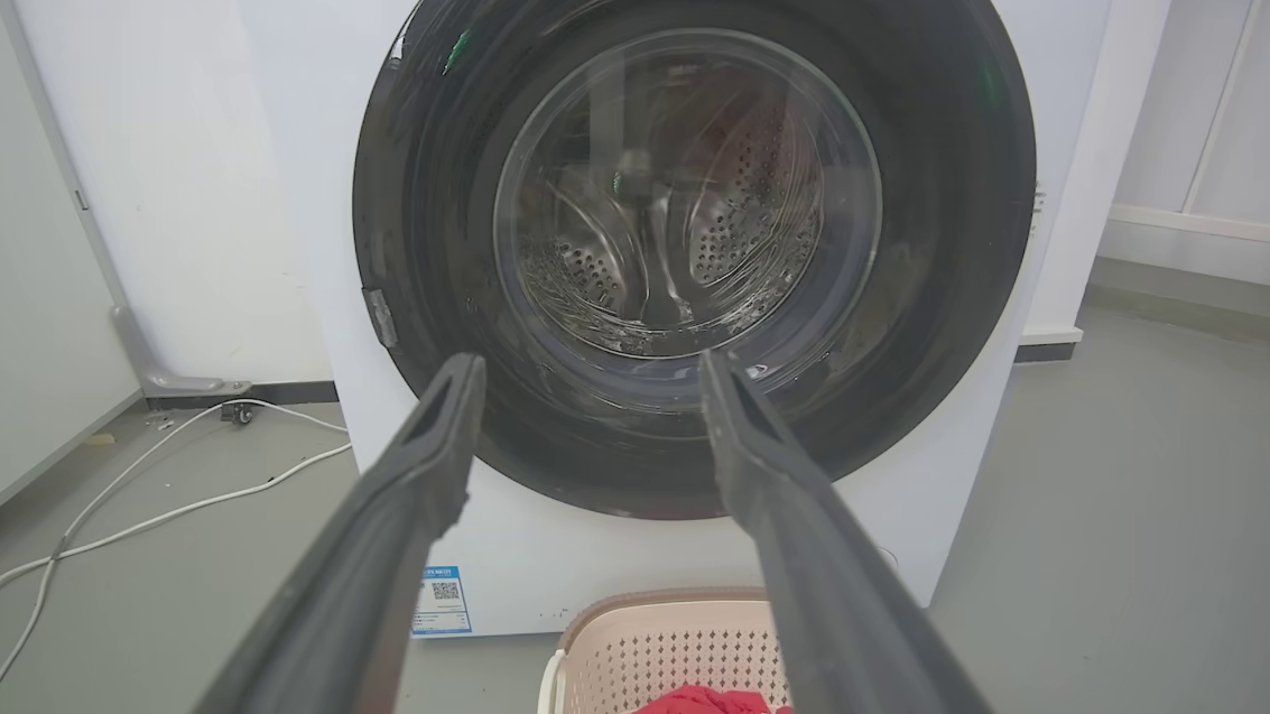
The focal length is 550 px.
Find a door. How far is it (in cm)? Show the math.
Pixel: (428, 225)
Edges: (354, 233), (1023, 233)
Span in pixels = 1023 - 354 = 669 px
Actual span ≈ 48.6 cm
Depth = focal length × actual span / span in pixels = 550 × 48.6 / 669 = 40.0 cm
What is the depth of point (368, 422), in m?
0.499
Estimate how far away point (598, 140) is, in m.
0.430
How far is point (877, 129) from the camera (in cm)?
38.5
